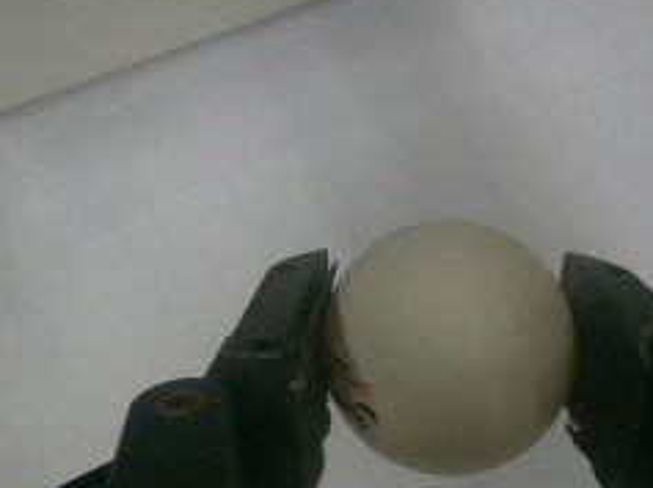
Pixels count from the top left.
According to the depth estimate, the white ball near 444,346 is 8.4 centimetres from the camera.
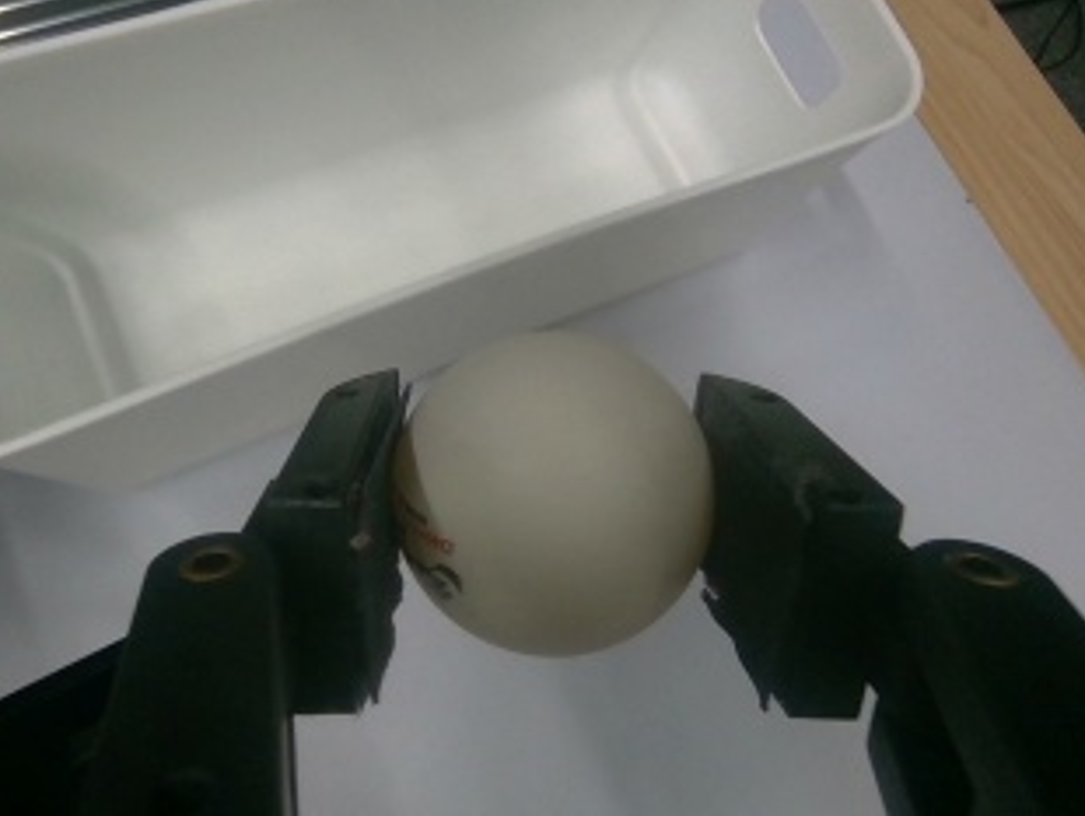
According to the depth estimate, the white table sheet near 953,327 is 30.5 centimetres from the camera.
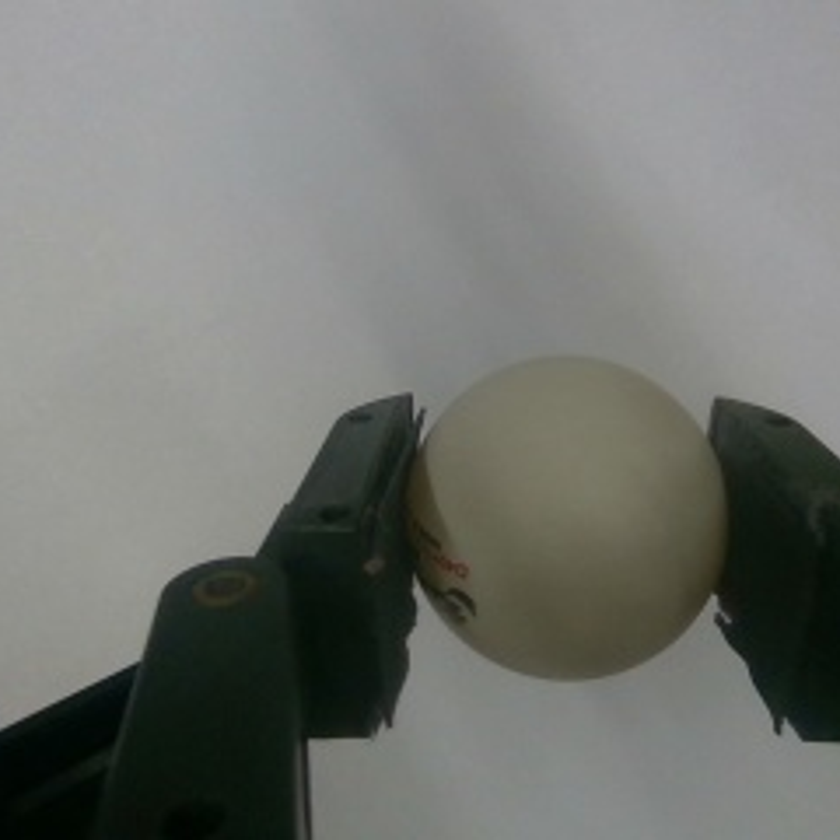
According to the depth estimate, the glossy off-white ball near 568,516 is 8.2 centimetres from the camera.
